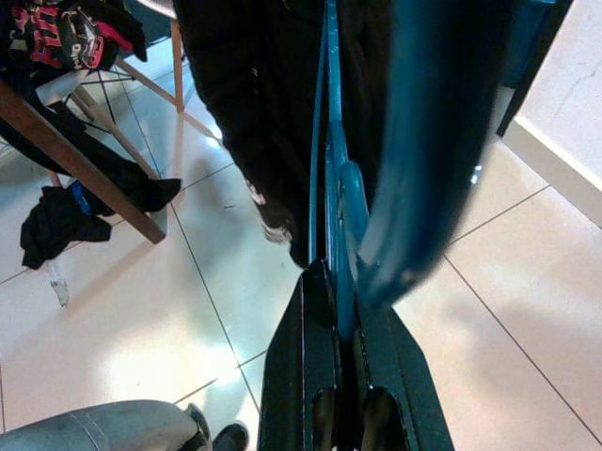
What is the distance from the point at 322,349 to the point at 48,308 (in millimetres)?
1181

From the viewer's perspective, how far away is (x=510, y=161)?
983mm

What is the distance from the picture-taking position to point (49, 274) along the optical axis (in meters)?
1.071

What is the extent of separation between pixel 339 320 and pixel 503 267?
918 mm

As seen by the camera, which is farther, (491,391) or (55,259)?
(55,259)

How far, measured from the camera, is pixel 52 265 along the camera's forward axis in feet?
3.566

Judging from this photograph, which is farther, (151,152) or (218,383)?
(151,152)

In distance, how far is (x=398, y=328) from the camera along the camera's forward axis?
0.075 m

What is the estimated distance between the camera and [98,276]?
1040 mm

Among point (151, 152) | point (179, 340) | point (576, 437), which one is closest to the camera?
point (576, 437)

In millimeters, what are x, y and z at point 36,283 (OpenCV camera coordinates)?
(-742, 178, 1064)

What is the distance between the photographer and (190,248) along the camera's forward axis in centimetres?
103.3

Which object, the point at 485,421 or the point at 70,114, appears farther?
the point at 70,114

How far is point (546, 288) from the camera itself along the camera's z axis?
827 mm

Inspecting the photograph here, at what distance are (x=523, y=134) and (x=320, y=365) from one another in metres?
1.083

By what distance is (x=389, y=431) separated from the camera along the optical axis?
2.49 inches

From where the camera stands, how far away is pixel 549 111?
2.859ft

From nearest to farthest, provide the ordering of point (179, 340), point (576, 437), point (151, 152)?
point (576, 437), point (179, 340), point (151, 152)

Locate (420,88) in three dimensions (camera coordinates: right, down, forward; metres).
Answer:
(0.016, -0.017, 0.048)

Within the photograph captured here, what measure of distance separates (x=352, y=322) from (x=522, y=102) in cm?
105.0

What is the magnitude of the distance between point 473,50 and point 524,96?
1.047 metres

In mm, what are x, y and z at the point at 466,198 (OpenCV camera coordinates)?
(24, -3, 54)

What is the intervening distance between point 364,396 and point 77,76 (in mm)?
1006
